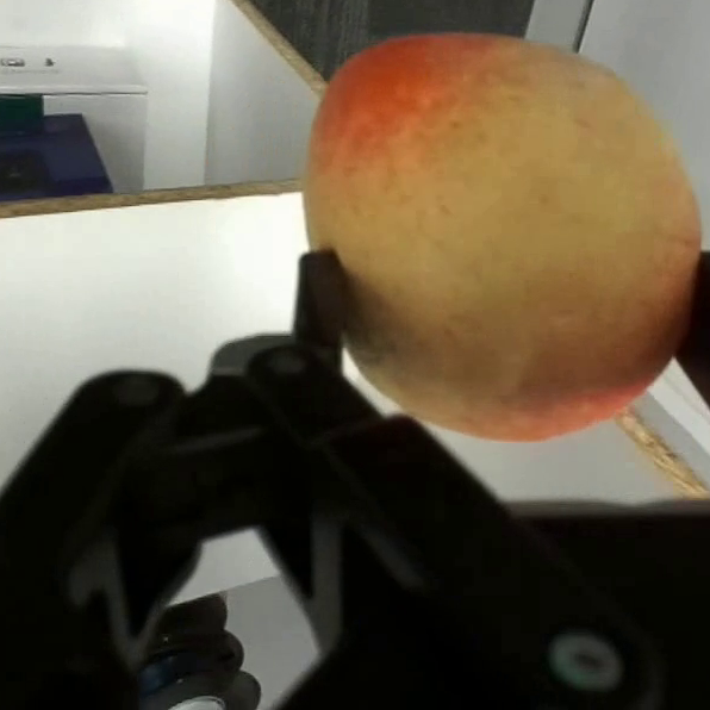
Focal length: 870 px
- What's the minimum gripper opening that fits around the toy, in centimeters?
= 7.2
